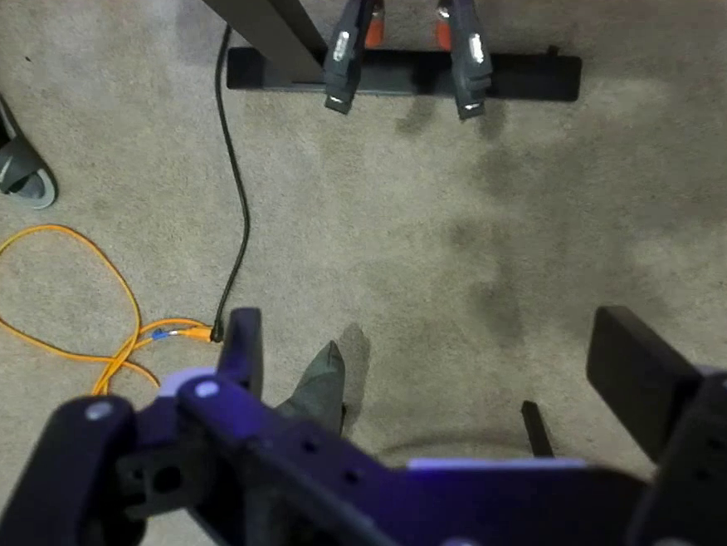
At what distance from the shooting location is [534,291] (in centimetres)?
125.1

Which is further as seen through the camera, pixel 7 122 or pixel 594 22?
pixel 7 122

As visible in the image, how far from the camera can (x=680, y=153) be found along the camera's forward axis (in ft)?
3.927

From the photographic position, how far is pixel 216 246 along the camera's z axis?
1.297m

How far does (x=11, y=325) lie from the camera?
1351 millimetres

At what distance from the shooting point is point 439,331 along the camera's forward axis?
1277mm

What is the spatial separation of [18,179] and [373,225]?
775 mm

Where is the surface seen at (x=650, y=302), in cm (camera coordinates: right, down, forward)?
(55.6, 5.7, 123.3)

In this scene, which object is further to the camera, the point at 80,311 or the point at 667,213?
the point at 80,311

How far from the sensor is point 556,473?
9.8 cm

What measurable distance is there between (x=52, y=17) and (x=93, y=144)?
0.280m

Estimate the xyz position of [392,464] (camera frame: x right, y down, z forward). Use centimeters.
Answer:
(6.2, 41.3, 131.7)

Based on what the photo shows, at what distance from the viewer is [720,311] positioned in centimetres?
122.4

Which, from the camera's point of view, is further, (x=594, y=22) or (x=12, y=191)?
(x=12, y=191)

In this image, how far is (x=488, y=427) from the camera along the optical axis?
4.233 ft

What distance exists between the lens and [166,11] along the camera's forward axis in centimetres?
124.7

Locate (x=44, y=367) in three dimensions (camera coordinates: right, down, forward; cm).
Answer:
(-73.7, 21.9, 135.3)

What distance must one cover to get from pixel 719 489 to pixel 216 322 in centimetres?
128.0

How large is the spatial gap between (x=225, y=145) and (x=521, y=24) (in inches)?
24.86

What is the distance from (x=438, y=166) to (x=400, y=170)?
0.250 feet
